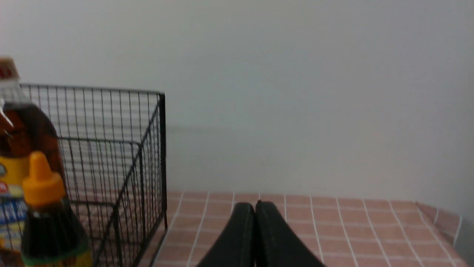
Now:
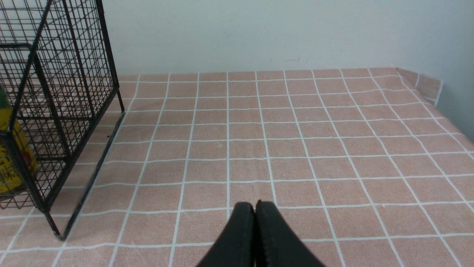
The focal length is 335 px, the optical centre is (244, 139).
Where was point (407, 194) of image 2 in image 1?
out of view
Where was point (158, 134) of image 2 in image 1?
[194, 256]
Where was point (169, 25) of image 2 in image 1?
[213, 152]
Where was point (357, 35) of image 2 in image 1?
[378, 170]
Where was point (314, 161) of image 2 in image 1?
out of view
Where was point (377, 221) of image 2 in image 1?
out of view
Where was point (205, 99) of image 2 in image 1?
hidden
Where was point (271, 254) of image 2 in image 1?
on the gripper
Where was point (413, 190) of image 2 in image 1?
out of view
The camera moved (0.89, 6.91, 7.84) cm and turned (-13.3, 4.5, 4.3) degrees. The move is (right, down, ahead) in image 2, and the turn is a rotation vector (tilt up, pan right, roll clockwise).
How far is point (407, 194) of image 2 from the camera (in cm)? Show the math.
In image 1: out of view, so can't triangulate
Depth ~ 34.7 cm
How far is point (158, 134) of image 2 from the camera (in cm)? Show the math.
In image 1: (194, 256)
Lens distortion: small
Corrected for the turn = (194, 256) rotated by (13.3, -4.5, -4.3) degrees = (176, 179)
Disparity in y = 179 - 134 = 45 px
Pixels from centre = 179 - 139 = 40 px
Depth = (focal length * move down - pixels from centre * move ahead) / disparity = (335 * 6.91 - 40 * 7.84) / 45 = (2314.85 - 313.6) / 45 = 2001.25 / 45 = 44.5 cm
